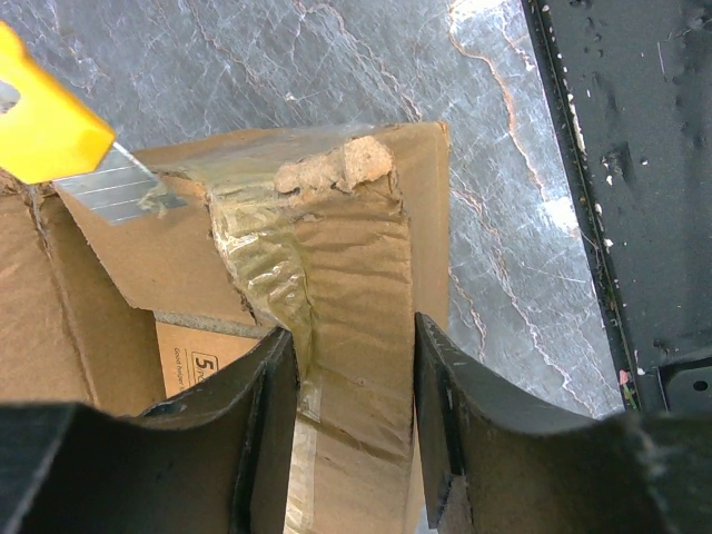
Of the spot at pixel (263, 294) and the spot at pixel (561, 395), the camera is farther from the spot at pixel (561, 395).
Measured from the camera, the spot at pixel (590, 226) is 22.0 centimetres away.
Along the camera's viewing axis, the spot at pixel (545, 268) is 23.3 centimetres out.
Measured from the camera, the spot at pixel (237, 411) is 7.3 centimetres away.
The spot at pixel (444, 427) sits 8.1 centimetres from the camera.
Along the camera's viewing axis, the spot at pixel (231, 111) is 25.4 centimetres out.
distance from the spot at pixel (561, 395) to the spot at pixel (231, 111) is roughly 25.4 centimetres
